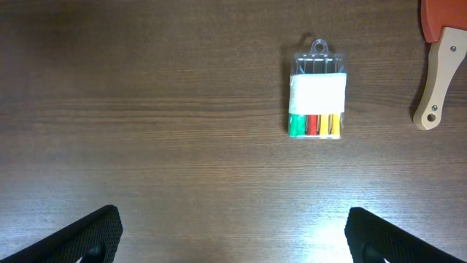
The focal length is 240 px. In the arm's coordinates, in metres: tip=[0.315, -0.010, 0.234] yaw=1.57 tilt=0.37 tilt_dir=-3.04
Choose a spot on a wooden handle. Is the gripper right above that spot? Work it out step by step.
Wooden handle: at (448, 50)
Spot straight below the gripper: (238, 144)
Gap right in the image: about 0.266 m
Gap up in the image: about 0.125 m
Image right, in the arm's axes = (cos(yaw), sin(yaw)) = (cos(1.57), sin(1.57)) = (0.001, 1.000)
Image up, in the arm's axes = (-sin(yaw), cos(yaw)) = (-1.000, 0.001)
Move = gap right * image right + gap up * image up = 0.266 * (0.001, 1.000) + 0.125 * (-1.000, 0.001) = (-0.125, 0.266) m
Goal = tip + move = (0.315, -0.010) + (-0.125, 0.266) = (0.190, 0.256) m
Distance to move = sqrt((-0.125)^2 + 0.266^2) = 0.294 m
Lined up (within 0.02 m)? 0.294 >= 0.02, so no
